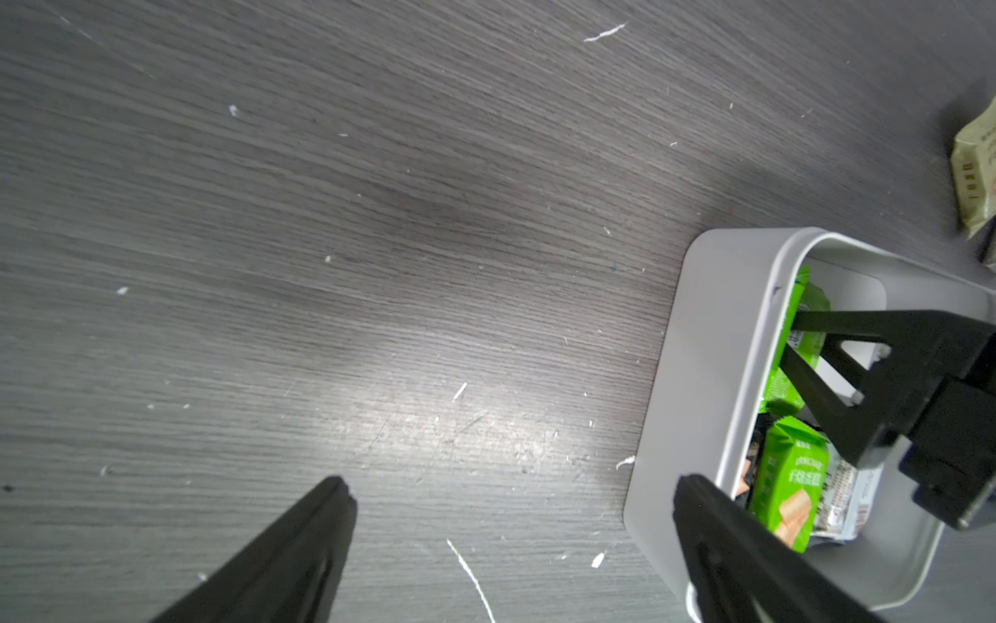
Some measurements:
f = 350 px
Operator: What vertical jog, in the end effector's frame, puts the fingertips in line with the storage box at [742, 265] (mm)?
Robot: Move the gripper 30 millimeters up.
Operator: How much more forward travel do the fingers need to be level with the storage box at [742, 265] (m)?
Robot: 0.089 meters from the fingertips.
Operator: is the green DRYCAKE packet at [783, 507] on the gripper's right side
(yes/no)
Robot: yes
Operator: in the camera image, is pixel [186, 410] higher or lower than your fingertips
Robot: Pixel [186, 410] is higher in the camera image.
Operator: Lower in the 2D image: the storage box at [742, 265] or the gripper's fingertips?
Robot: The gripper's fingertips are lower in the 2D image.
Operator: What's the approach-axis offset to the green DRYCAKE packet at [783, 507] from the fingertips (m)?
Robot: Around 0.066 meters forward.
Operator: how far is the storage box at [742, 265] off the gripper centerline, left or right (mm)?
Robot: 111 millimeters right, approximately.
